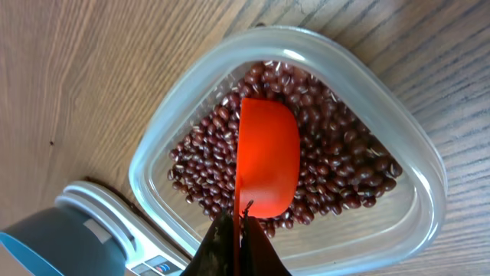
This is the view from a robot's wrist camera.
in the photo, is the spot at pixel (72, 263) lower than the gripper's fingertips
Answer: yes
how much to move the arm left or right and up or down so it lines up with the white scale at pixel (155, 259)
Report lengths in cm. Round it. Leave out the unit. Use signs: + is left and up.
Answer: 13, -24
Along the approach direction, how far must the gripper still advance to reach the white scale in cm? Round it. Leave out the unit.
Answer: 18
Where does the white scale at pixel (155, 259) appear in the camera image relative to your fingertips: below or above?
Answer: below
